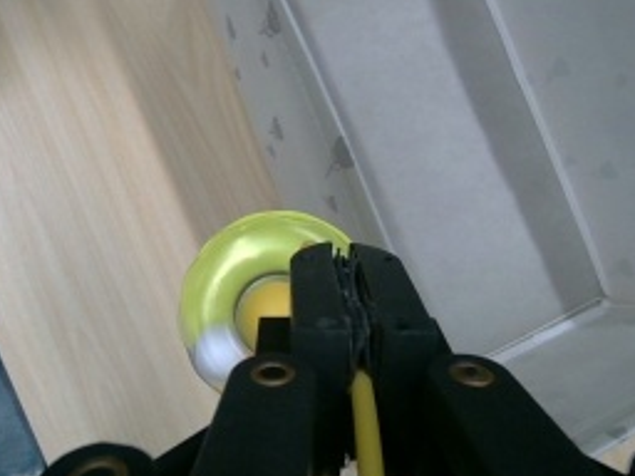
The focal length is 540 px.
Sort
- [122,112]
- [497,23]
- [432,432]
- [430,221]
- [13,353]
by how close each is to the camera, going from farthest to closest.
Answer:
[497,23] > [430,221] > [122,112] > [13,353] > [432,432]

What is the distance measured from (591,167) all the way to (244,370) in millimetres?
520

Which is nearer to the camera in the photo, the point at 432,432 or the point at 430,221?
the point at 432,432

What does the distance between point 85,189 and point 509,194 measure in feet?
1.28

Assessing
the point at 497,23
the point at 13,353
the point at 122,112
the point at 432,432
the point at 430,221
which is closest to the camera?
the point at 432,432

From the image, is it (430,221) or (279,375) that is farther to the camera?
(430,221)

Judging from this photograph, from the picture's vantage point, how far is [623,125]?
0.47 m

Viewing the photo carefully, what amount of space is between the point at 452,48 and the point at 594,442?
37.5cm

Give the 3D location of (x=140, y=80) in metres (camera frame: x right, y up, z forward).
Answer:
(-0.157, 0.139, 0.473)

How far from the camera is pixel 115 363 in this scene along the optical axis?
441mm

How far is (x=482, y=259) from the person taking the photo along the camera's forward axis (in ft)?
1.70

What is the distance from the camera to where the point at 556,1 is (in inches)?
19.09

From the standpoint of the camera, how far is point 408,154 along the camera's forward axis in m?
0.51

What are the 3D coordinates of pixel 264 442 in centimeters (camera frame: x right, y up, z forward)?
(-0.6, -2.3, 5.9)

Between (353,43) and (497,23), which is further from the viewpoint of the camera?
(497,23)

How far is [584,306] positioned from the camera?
1.757ft

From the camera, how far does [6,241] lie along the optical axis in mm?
434

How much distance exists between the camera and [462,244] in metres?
0.52

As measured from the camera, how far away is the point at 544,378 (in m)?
0.44

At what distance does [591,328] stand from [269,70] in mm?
375

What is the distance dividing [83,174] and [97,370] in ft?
0.55

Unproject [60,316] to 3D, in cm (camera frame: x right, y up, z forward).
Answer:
(-21.4, -6.5, 43.7)

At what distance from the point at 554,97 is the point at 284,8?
33.3 centimetres
